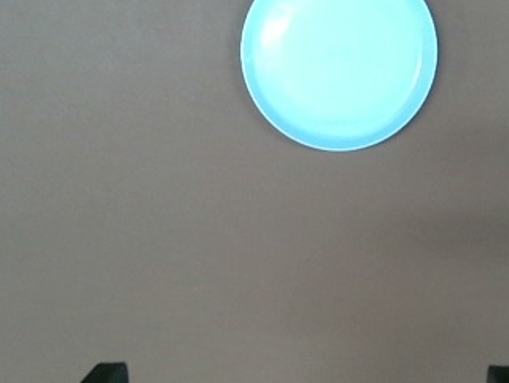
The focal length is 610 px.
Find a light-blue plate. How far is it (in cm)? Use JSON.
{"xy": [338, 47], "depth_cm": 58.5}
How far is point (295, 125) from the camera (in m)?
0.592
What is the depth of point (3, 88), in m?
0.597
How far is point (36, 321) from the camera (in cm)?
63.7
